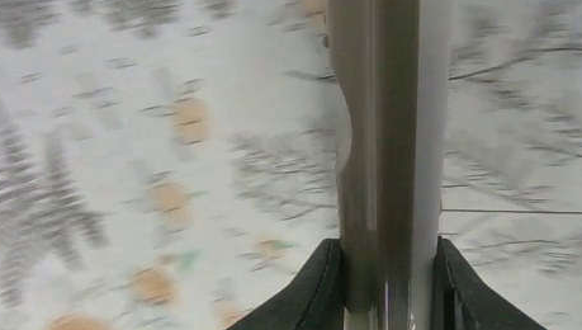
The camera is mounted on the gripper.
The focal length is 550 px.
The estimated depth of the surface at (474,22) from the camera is 6.2 inches.
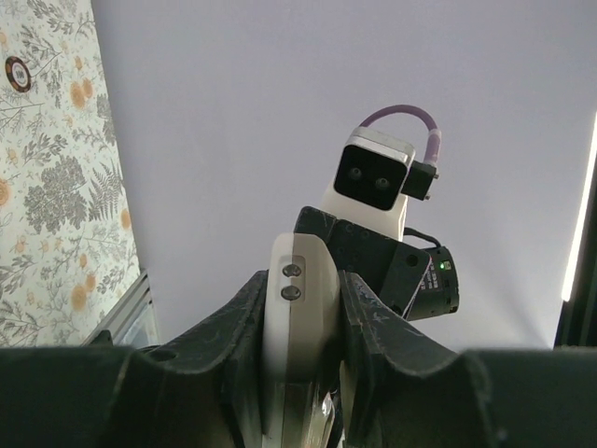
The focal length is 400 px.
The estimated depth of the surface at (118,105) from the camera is 29.9 inches.
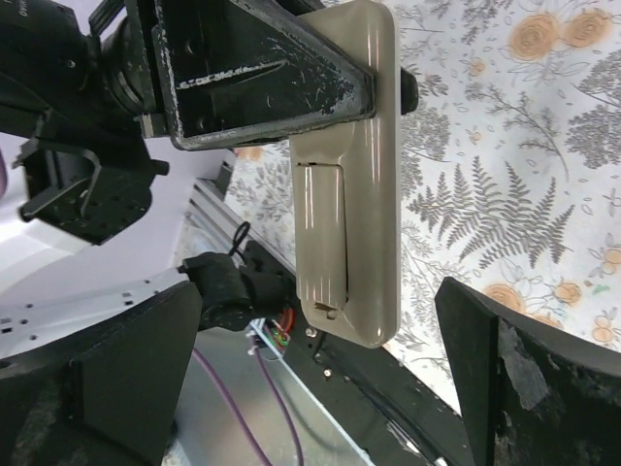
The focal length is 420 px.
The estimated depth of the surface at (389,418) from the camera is 17.7 inches.
